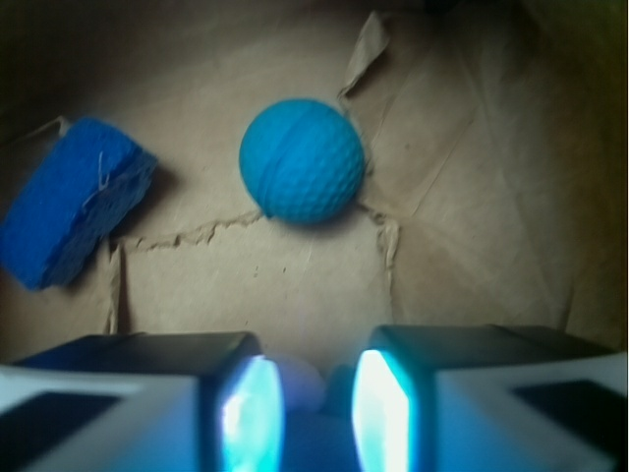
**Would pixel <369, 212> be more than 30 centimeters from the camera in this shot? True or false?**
false

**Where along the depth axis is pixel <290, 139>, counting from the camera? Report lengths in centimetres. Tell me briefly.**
The camera is 9.0 centimeters from pixel <290, 139>.

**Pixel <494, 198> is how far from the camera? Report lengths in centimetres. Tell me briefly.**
Its depth is about 11.5 centimeters.

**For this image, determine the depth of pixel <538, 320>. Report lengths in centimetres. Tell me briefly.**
Somewhere near 10.7 centimeters.

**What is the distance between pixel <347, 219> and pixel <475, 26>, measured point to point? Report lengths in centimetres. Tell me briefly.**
Best guess: 8.6 centimeters.

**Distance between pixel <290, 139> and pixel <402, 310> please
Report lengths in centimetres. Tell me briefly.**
6.9 centimeters

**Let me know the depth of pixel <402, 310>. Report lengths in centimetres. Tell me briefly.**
It's 11.3 centimeters away.

